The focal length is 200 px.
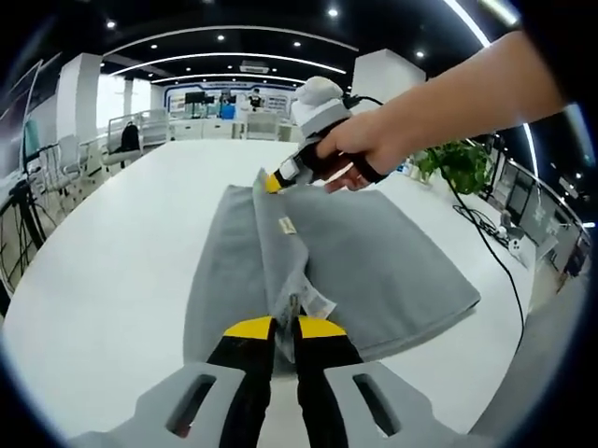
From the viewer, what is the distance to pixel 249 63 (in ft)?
14.497

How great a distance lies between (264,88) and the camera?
5229mm

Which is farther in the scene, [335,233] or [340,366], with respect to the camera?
[335,233]

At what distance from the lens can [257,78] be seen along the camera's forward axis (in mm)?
5017

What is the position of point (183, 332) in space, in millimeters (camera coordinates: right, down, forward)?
(-89, 86, 128)

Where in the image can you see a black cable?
(489, 247)

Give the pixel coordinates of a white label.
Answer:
(318, 301)

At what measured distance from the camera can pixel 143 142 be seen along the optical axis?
186.5 centimetres

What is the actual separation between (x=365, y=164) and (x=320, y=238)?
11.7 centimetres

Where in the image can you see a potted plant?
(458, 163)

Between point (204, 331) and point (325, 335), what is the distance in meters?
0.106

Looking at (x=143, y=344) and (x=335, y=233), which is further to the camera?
(x=335, y=233)

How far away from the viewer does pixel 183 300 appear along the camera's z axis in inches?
6.08

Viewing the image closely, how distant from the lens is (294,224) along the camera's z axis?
0.292 m

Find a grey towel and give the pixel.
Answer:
[374,252]

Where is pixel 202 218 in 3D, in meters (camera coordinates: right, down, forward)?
(-0.133, -0.013, 0.272)

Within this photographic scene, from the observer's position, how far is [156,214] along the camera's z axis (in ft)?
0.861

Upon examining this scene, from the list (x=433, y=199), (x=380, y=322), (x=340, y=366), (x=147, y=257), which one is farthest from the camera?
(x=433, y=199)

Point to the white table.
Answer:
(112, 252)

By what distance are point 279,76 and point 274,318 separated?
697.9cm

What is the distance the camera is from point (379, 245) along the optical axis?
278mm

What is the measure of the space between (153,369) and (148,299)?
0.237 ft
